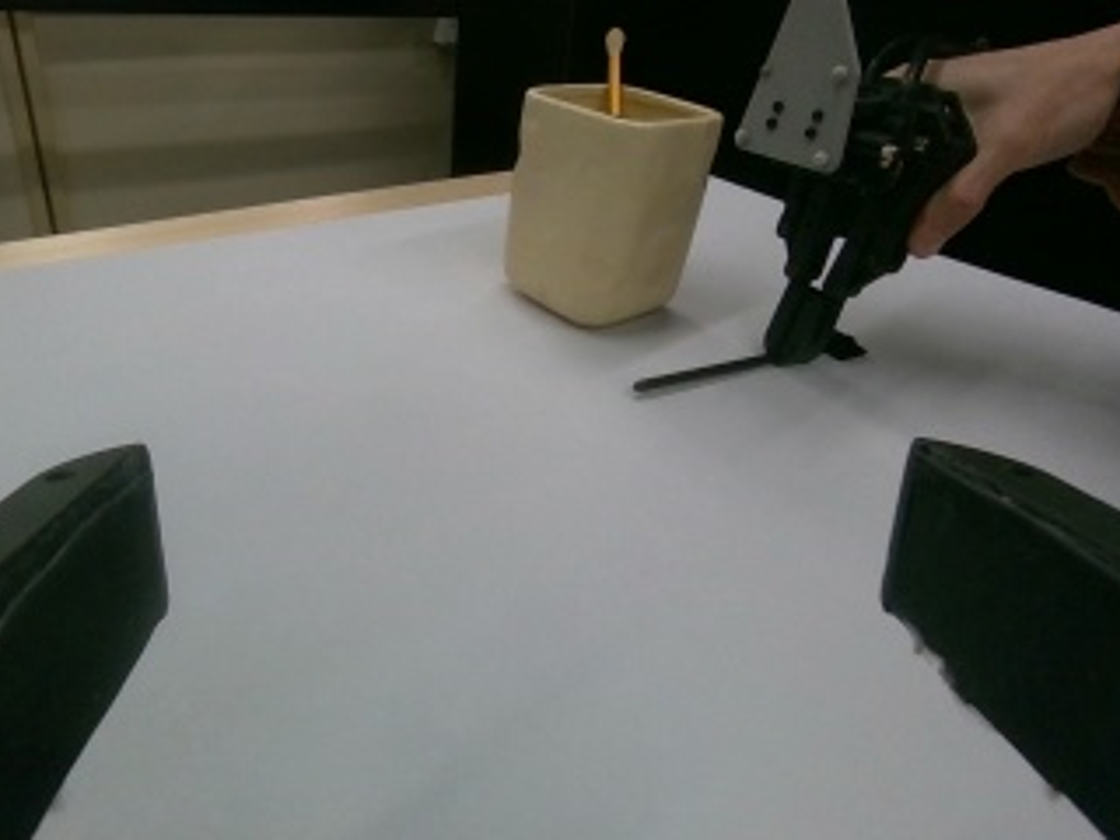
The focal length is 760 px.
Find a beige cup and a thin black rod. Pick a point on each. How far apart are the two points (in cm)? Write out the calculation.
Beige cup: pixel (607, 201), depth ≈ 37.4 cm
Thin black rod: pixel (698, 372), depth ≈ 37.8 cm
Gap in the image plane ≈ 9.6 cm
Depth gap = 37.8 - 37.4 = 0.4 cm
Total distance = √(gap in the image plane² + depth gap²) = √(9.6² + 0.4²) = 9.6 cm
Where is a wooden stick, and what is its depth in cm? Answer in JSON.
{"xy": [614, 68], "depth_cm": 42.0}
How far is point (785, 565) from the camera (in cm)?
27.2
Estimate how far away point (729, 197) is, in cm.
65.7
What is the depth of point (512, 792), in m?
0.191
